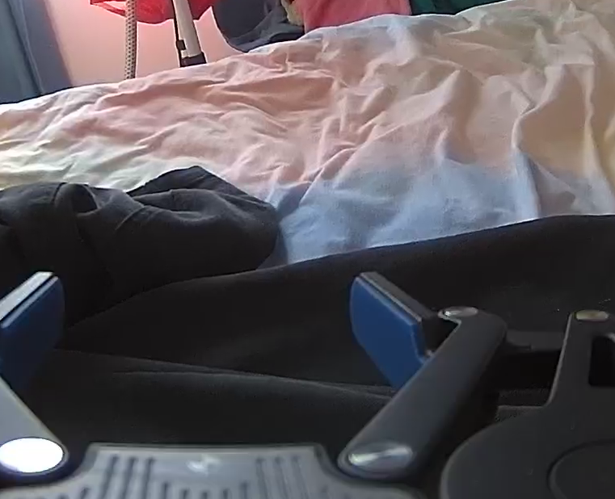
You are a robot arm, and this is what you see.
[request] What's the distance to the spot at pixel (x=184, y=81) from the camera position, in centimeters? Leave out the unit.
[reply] 74.8
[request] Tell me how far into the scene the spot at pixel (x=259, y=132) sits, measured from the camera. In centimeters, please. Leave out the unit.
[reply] 62.8
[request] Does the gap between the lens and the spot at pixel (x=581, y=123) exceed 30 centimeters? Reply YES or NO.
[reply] YES
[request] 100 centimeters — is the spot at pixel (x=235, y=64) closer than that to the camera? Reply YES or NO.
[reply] YES
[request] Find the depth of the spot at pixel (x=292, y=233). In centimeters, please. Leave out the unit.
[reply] 45.6
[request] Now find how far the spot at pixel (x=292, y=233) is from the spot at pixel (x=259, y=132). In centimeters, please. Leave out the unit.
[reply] 20.9
